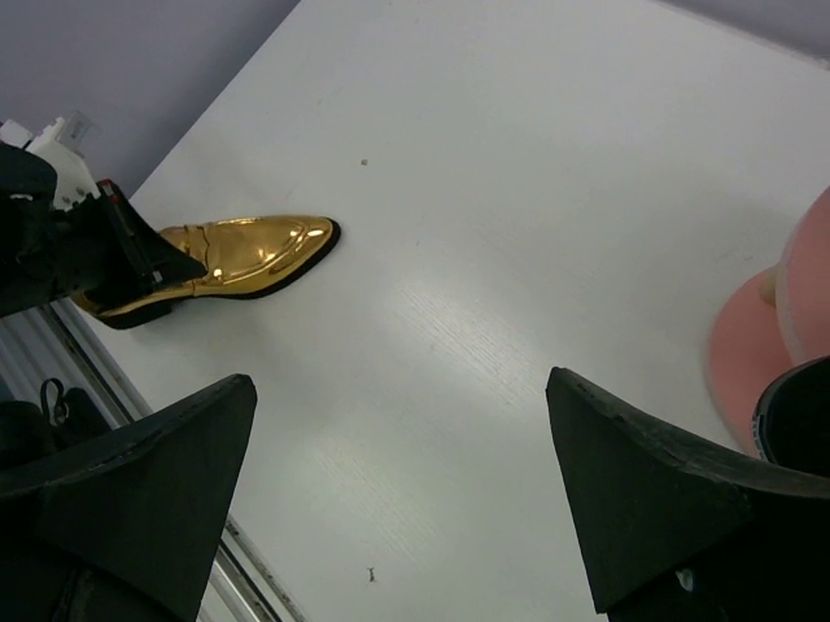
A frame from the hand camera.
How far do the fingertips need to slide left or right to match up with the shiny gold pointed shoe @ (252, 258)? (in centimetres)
17 cm left
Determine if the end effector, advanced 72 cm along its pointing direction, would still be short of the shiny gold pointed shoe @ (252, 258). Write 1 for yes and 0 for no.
0
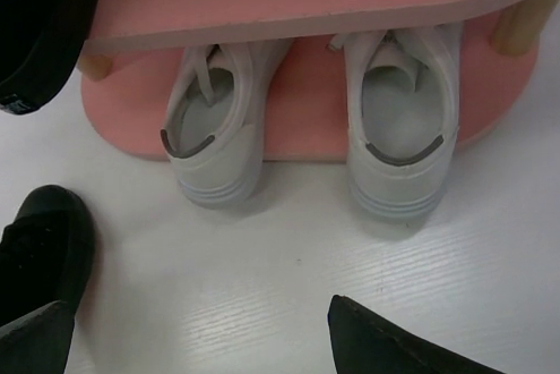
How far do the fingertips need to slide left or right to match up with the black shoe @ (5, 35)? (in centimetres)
9 cm left
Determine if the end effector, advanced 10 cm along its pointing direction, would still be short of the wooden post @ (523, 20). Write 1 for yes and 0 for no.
1
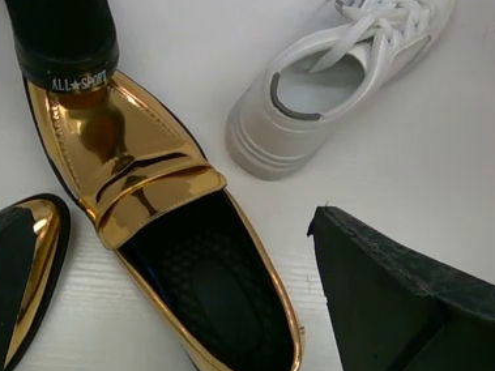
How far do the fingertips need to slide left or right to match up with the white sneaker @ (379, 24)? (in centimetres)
13 cm right
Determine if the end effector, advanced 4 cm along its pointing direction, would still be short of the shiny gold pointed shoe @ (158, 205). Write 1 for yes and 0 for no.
1
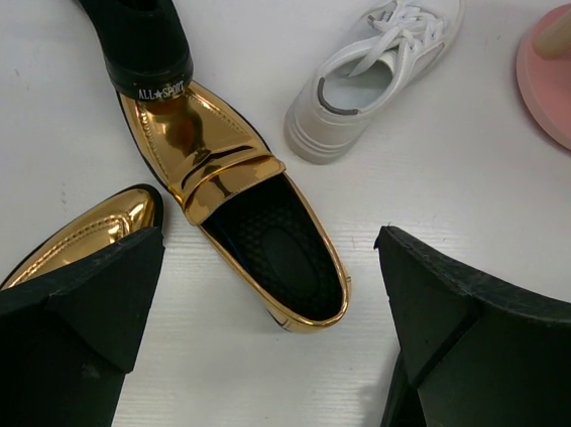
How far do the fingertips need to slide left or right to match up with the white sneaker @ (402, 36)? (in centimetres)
10 cm right
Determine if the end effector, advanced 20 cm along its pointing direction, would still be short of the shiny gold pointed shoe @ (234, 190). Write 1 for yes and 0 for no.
0
